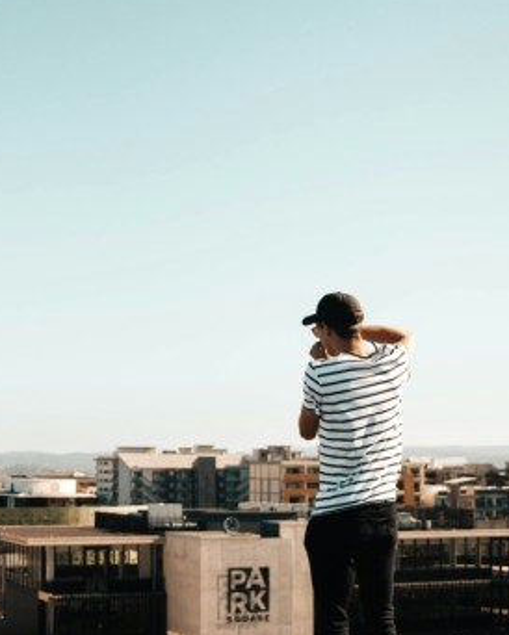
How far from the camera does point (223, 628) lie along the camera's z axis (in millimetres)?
56734

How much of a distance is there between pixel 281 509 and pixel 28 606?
795 inches

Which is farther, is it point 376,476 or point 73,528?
point 73,528

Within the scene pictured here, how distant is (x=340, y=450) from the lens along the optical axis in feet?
23.5

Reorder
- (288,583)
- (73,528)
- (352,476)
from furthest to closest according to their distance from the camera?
1. (73,528)
2. (288,583)
3. (352,476)

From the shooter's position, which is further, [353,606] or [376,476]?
[353,606]

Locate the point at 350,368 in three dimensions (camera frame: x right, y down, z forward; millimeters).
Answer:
(551, 296, 7167)

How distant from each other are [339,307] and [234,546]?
5127 cm

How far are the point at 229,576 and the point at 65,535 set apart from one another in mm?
11636

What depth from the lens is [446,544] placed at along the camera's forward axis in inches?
2735

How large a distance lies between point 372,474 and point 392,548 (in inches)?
18.7

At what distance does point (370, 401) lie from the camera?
719 centimetres

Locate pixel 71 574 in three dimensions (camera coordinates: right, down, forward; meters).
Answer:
(-9.17, 12.90, 61.44)

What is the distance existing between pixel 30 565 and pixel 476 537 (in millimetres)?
25672

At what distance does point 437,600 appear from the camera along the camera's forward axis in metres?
67.7

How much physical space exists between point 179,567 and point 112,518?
1335 cm

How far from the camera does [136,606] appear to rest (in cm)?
6104

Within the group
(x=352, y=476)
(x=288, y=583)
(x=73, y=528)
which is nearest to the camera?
(x=352, y=476)

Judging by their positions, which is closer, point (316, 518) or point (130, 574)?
point (316, 518)

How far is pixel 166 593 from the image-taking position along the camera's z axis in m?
61.3

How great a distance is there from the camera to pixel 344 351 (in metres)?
7.32

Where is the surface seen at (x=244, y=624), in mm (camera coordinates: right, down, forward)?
(-464, 14205, 56645)

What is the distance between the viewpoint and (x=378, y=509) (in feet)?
23.3
